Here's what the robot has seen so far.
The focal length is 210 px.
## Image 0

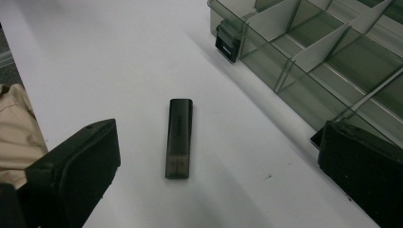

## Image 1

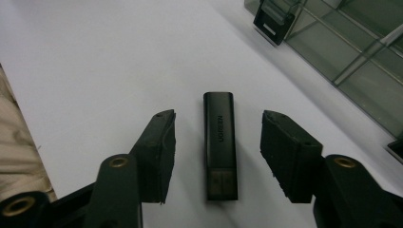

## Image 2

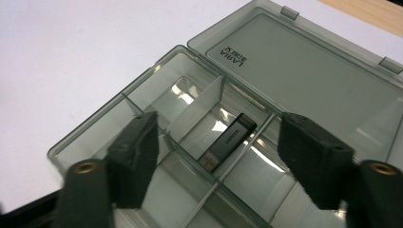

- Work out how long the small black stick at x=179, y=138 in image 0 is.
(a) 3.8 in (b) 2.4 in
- (b) 2.4 in
